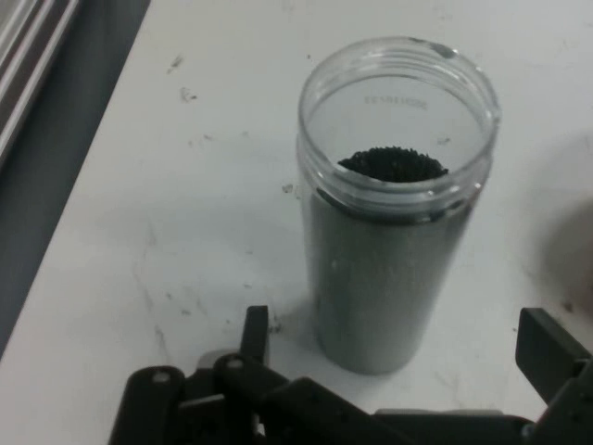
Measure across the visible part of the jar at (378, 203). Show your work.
Real size: about 5.7 cm
Opposite edges: (301, 189), (466, 220)
Apparent size = sqrt((466 - 301)^2 + (220 - 189)^2) = 168 px
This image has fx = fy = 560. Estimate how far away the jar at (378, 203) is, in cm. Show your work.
Depth = focal length * real size / apparent size = 560 * 5.7 / 168 = 19.0 cm
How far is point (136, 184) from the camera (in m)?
0.373
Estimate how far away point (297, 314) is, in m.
0.321
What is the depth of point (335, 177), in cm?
17.3
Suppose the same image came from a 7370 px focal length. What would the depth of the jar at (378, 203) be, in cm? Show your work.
Depth = focal length * real size / apparent size = 7370 * 5.7 / 168 = 250.1 cm
